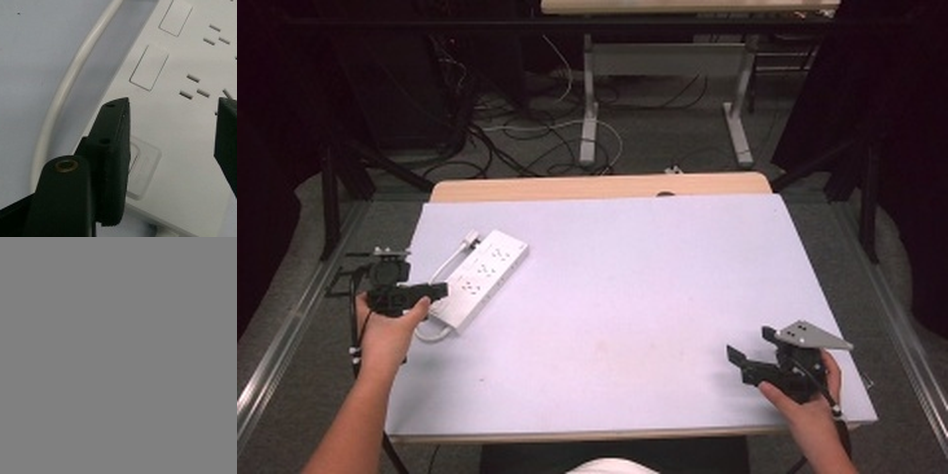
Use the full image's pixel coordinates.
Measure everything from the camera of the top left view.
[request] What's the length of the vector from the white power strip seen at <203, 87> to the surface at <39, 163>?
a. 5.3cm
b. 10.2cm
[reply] b
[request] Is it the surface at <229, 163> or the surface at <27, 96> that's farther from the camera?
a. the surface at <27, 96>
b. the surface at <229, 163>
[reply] a
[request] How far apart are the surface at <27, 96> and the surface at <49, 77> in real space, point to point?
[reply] 1.8cm
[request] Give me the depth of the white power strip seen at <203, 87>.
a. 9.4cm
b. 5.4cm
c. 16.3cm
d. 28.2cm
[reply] c
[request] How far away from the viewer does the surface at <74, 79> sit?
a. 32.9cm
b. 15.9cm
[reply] b
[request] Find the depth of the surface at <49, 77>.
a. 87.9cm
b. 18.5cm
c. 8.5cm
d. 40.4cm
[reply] b
